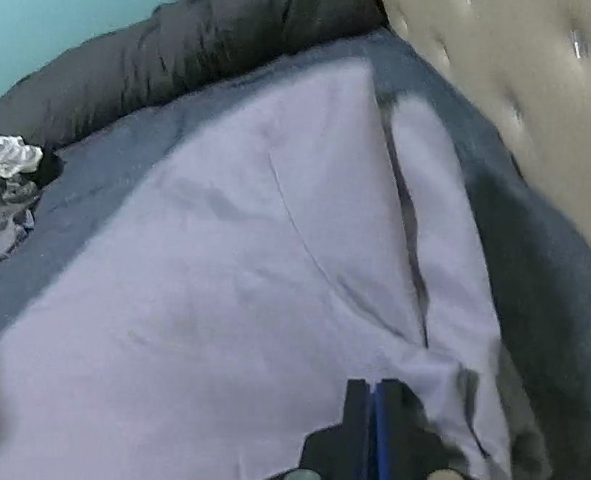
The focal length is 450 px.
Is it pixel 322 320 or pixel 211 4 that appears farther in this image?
pixel 211 4

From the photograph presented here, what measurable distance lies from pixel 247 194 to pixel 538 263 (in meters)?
0.203

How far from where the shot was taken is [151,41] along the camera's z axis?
844 mm

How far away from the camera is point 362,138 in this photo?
0.194m

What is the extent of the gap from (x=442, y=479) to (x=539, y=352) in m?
0.197

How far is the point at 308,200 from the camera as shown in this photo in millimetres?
181

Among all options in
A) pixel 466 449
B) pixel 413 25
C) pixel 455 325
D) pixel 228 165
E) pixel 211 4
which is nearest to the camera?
pixel 466 449

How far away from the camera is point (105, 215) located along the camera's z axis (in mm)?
632

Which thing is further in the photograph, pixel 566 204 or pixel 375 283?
pixel 566 204

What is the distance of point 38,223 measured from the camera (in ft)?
2.324

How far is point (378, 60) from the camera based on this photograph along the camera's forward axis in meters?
0.660

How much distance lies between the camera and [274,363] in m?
0.135

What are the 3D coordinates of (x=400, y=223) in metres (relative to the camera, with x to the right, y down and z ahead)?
(0.038, -0.006, 0.161)

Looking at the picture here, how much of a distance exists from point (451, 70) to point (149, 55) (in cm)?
62.2

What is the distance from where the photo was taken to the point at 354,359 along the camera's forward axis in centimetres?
12.3

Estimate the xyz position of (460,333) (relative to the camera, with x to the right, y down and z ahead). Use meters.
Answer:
(0.049, 0.028, 0.126)

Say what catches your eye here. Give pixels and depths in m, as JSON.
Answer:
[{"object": "dark puffy quilt", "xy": [198, 27], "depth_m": 0.791}]
